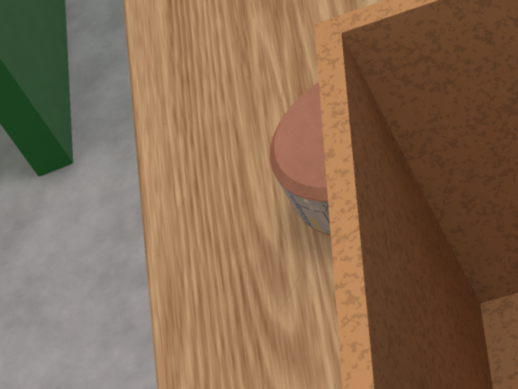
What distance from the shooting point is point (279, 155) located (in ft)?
2.79

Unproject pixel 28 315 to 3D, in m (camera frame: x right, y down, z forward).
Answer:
(-0.275, 0.144, 2.174)

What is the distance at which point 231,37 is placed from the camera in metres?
0.98

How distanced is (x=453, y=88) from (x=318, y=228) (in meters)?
0.17

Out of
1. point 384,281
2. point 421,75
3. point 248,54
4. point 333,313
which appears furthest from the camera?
point 248,54

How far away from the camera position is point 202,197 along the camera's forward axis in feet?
2.98

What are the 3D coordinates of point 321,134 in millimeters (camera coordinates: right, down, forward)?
(29, -28, 849)

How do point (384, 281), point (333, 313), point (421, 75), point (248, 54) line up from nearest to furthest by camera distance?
point (384, 281), point (421, 75), point (333, 313), point (248, 54)

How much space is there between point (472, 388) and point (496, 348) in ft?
0.20

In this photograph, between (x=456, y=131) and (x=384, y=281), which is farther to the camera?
(x=456, y=131)

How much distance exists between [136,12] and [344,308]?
18.83 inches

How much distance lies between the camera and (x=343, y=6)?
0.96m

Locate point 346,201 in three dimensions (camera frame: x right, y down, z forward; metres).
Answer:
(0.029, 0.002, 0.616)

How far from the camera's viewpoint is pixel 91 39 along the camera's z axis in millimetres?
2490

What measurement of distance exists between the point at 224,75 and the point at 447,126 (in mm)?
271

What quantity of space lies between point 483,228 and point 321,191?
0.10 meters

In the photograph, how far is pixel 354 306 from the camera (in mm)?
583

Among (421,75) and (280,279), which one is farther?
(280,279)

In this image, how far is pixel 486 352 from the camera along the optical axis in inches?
30.14

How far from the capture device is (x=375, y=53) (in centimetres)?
68.3

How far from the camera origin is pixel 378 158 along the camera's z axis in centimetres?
67.1

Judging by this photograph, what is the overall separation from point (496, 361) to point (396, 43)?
158 millimetres
